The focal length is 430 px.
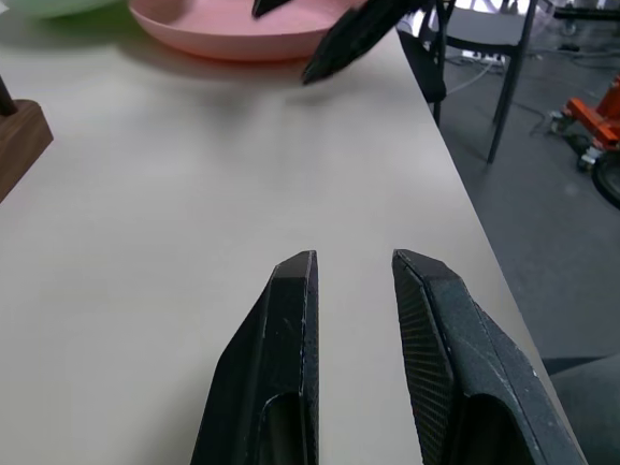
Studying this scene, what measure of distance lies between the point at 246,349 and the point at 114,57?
307 millimetres

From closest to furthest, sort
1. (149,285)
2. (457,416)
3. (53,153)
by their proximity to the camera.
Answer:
(457,416) → (149,285) → (53,153)

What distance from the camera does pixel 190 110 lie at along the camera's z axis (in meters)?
0.26

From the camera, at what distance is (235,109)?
259mm

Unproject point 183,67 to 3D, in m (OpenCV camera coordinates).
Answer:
(-0.090, -0.117, 0.298)

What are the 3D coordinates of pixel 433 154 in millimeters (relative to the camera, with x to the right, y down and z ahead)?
(69, -44, 234)

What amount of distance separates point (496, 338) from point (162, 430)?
0.10 metres

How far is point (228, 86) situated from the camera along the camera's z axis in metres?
0.28

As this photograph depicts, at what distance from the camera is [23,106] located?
0.691ft

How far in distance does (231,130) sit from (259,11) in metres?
0.11

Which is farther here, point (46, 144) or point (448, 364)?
point (46, 144)

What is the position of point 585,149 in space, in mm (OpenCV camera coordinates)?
(1064, -321, 1603)

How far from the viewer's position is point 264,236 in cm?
18.1

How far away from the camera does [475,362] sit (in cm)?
6.2

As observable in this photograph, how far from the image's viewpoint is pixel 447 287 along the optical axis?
76 millimetres

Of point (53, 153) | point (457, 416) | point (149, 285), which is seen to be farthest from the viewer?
point (53, 153)

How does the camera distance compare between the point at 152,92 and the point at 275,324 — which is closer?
the point at 275,324

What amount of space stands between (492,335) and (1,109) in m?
0.23

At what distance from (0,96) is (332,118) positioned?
0.17 meters

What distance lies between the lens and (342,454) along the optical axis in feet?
0.36

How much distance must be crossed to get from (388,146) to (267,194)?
3.12 inches

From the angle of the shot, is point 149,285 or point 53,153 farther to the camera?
point 53,153

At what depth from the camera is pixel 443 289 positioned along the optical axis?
75mm
